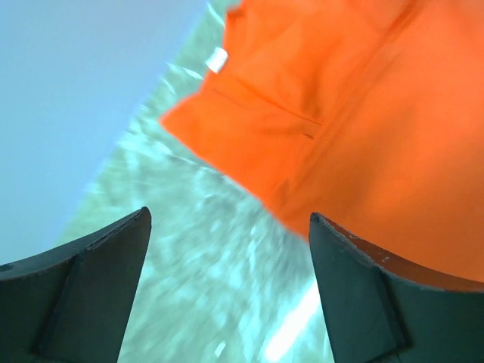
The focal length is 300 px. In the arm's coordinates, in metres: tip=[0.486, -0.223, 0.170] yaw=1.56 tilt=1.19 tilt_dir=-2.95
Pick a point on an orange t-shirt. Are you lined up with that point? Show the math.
Orange t-shirt: pixel (340, 113)
Going straight down, the gripper lands at: (303, 239)
Error right in the image ≈ 0.044 m
Error up in the image ≈ 0.111 m
Image right, in the arm's axes = (cos(yaw), sin(yaw)) = (cos(1.56), sin(1.56)) = (0.011, 1.000)
Image up, in the arm's axes = (-sin(yaw), cos(yaw)) = (-1.000, 0.011)
Move = error right × image right + error up × image up = 0.044 × (0.011, 1.000) + 0.111 × (-1.000, 0.011) = (-0.111, 0.045) m
Target = tip + move = (0.486, -0.223) + (-0.111, 0.045) = (0.375, -0.178) m
Distance to move = √((-0.111)² + 0.045²) = 0.120 m
Lined up (within 0.02 m)? 0.120 ≥ 0.02, so no
